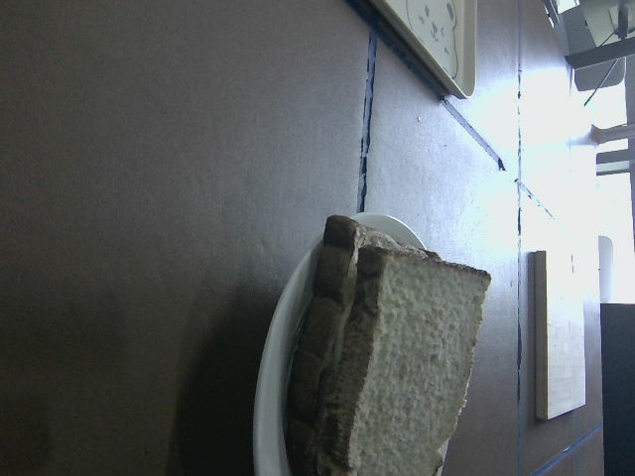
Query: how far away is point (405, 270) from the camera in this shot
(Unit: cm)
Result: 20.9 cm or so.
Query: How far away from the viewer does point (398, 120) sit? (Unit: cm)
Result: Somewhere near 36.2 cm.
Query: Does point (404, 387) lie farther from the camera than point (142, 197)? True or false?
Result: True.
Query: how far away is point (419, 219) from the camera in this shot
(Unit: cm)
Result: Around 38.1 cm.
